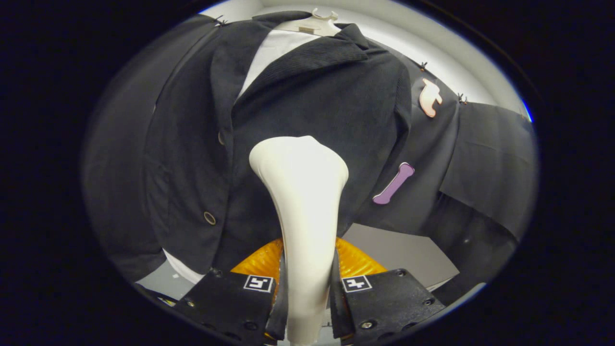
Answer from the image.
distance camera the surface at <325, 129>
165 mm
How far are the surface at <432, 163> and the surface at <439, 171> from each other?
80 mm
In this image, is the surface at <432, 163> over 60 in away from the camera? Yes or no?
No
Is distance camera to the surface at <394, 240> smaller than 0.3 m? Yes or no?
No
